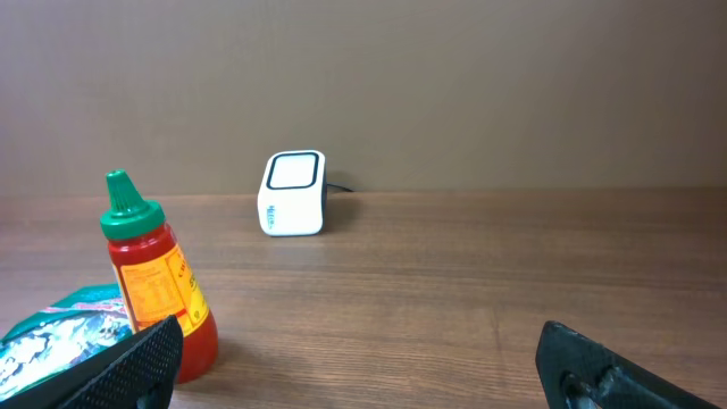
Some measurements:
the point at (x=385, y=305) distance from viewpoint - 37.6 cm
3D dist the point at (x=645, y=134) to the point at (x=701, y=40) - 12.8 cm
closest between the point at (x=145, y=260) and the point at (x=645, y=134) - the point at (x=145, y=260)
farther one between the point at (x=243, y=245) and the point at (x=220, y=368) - the point at (x=243, y=245)
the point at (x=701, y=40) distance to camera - 47.3 cm
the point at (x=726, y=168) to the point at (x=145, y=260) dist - 75.5 cm
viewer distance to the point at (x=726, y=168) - 54.2 cm
